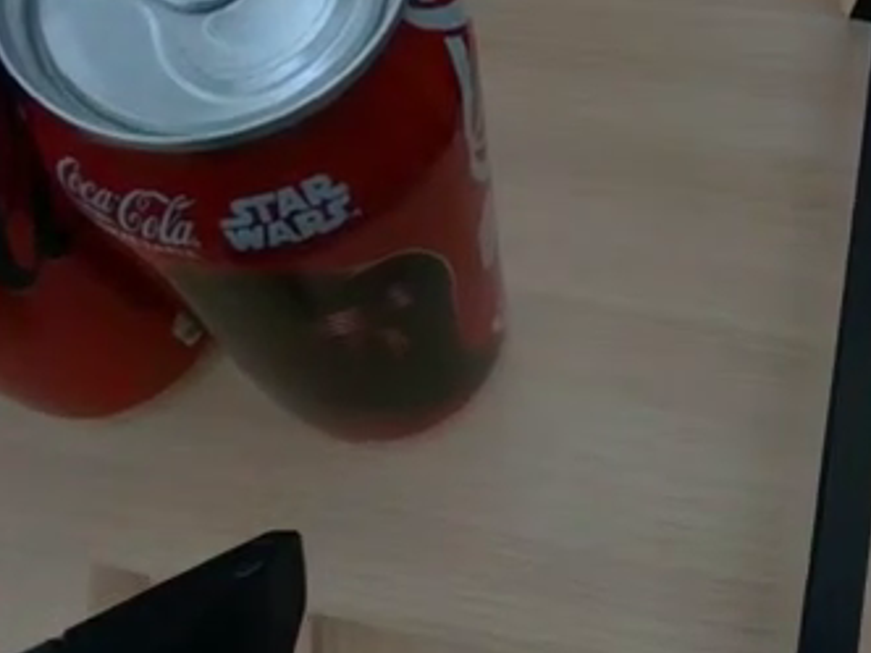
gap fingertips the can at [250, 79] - 3.0 inches
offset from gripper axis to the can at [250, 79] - 1.7 inches left / 2.4 inches up
